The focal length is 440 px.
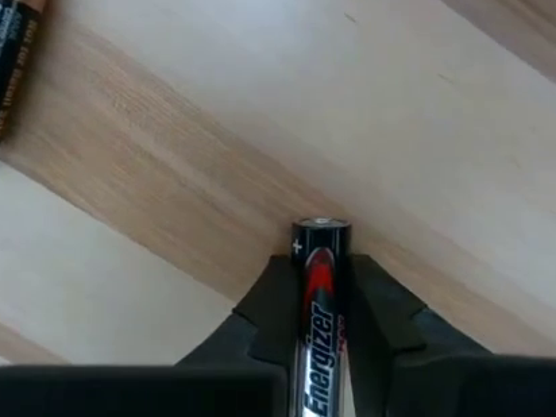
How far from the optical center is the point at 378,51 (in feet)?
0.330

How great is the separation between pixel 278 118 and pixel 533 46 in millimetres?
61

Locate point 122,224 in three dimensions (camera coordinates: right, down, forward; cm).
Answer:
(-3.7, 0.4, 10.3)

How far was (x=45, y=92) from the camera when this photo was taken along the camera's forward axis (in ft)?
0.322

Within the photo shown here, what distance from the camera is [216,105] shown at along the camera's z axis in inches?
3.95

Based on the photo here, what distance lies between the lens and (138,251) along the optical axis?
103 mm

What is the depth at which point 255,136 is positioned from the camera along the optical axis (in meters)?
0.102

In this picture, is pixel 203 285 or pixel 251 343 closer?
pixel 251 343

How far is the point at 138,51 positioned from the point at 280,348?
7.2 centimetres

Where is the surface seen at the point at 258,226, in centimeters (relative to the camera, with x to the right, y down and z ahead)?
(-0.5, 0.4, 10.4)

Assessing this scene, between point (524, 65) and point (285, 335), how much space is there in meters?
0.083

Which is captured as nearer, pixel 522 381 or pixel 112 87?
pixel 522 381

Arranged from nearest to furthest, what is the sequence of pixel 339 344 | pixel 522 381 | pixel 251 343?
pixel 522 381 < pixel 251 343 < pixel 339 344

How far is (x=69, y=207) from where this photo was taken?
101mm

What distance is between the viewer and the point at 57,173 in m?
0.100

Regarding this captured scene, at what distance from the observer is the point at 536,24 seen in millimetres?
102

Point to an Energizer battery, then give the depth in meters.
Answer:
[319, 328], 0.094 meters

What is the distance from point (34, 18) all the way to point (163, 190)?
4.4 cm
